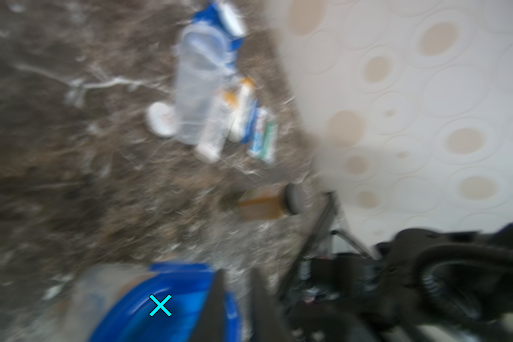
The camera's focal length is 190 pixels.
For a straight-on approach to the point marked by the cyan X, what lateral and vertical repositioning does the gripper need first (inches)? 1.4 inches to the left and 0.1 inches down, then it's aligned.
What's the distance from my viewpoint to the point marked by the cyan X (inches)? It's roughly 3.4 inches from the lens.
